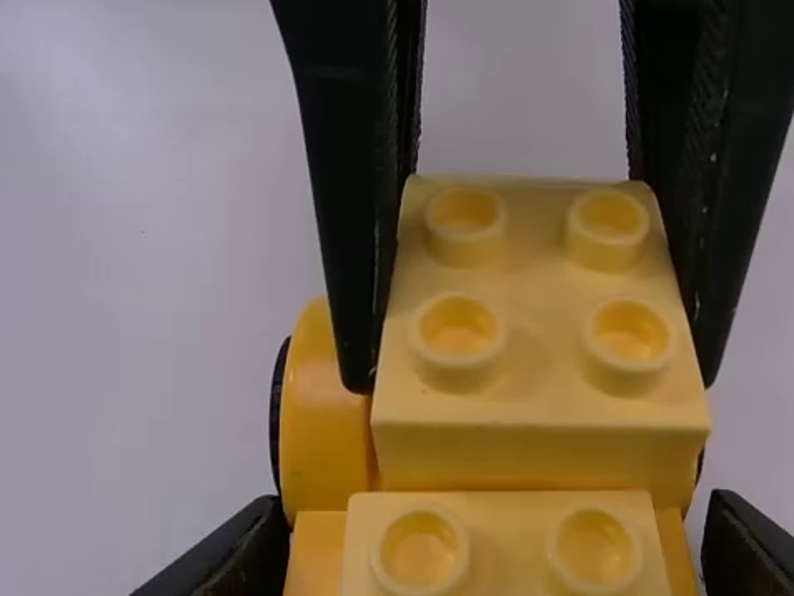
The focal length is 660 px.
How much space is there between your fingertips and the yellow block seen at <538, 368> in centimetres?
3.6
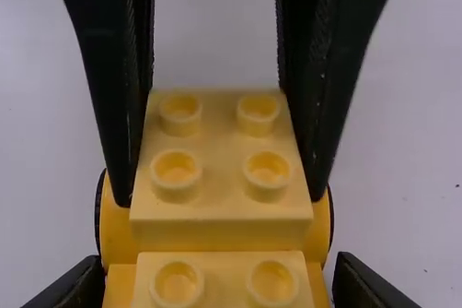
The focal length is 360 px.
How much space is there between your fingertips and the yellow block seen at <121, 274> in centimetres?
2.5
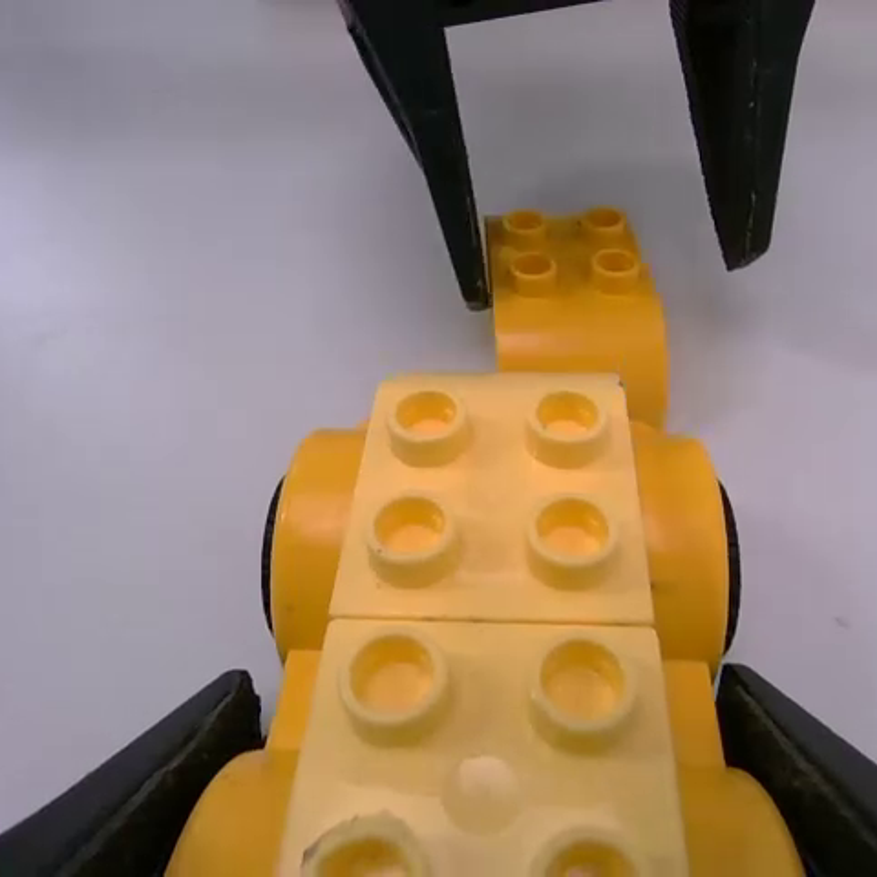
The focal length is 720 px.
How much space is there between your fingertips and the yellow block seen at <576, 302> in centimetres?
7.7
